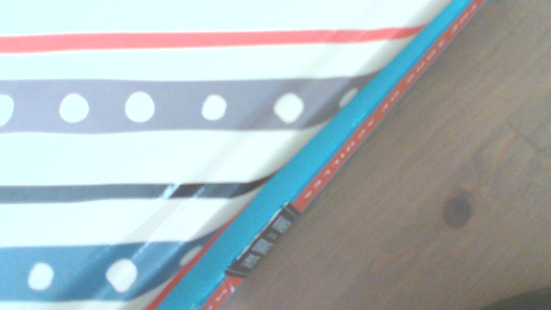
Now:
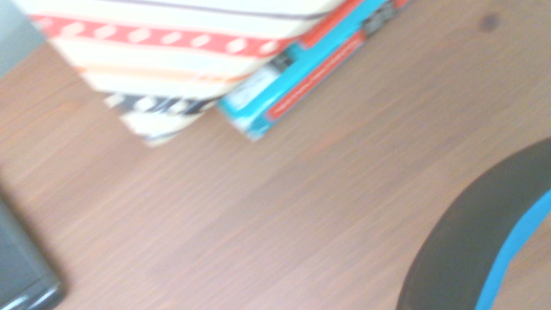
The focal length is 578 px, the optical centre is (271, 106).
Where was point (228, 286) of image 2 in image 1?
out of view
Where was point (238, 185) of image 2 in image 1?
out of view
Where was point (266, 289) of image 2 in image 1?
out of view
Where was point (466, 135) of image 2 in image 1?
out of view
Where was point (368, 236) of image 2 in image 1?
out of view
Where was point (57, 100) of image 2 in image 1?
out of view
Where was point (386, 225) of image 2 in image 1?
out of view
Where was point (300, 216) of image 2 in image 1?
out of view
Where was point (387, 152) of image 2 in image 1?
out of view
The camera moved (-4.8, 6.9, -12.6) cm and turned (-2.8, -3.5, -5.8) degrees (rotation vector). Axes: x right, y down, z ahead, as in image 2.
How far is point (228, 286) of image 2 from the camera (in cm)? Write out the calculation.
Same point in image 1: out of view, so can't triangulate
Estimated depth ≈ 28.9 cm
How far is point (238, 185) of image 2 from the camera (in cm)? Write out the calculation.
Same point in image 1: out of view, so can't triangulate
Estimated depth ≈ 29.5 cm
